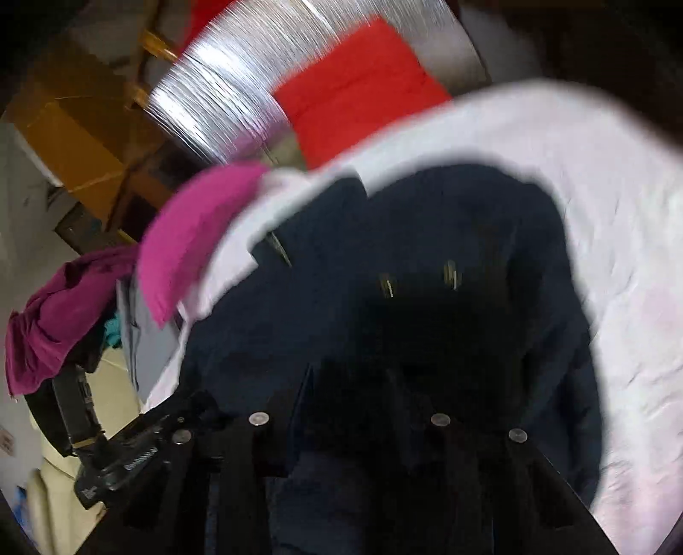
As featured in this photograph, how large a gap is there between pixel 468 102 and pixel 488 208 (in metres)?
0.385

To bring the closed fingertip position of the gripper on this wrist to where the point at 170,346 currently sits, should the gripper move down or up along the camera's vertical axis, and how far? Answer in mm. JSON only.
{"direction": "down", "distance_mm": 76}

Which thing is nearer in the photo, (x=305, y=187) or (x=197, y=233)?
(x=197, y=233)

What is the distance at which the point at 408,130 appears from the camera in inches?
15.48

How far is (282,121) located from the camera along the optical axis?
26.69 inches

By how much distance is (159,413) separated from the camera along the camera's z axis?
0.155 m

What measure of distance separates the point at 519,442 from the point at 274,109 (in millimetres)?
902

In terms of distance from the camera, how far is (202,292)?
20.81 inches

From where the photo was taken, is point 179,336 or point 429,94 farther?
point 179,336

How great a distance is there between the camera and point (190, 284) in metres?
0.485

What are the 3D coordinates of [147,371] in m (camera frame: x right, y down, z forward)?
(-0.517, 0.186, 0.528)

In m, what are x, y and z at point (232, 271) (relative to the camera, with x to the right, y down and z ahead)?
(-0.218, -0.056, 0.475)

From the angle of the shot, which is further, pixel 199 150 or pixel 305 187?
pixel 199 150

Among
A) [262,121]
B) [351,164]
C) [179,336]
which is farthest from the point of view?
[262,121]

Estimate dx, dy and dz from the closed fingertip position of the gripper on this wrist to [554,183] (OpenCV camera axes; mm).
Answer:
(190, -143, 37)

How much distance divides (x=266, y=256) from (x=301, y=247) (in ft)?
0.174

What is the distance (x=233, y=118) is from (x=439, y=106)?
0.632 meters

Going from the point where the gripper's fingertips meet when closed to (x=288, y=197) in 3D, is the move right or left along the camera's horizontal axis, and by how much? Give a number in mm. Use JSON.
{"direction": "left", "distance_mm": 111}

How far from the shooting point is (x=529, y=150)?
202 mm

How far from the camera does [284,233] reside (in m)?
0.287

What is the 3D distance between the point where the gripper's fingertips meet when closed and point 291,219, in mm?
216

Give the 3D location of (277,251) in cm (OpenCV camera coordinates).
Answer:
(-7.6, -5.6, 28.8)

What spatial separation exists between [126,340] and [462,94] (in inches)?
46.63

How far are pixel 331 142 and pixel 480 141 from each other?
36.2 cm

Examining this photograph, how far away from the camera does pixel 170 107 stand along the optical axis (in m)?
0.561

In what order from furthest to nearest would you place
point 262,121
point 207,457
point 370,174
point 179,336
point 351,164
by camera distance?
point 262,121 > point 179,336 > point 351,164 > point 370,174 > point 207,457

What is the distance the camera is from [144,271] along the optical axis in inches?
17.57
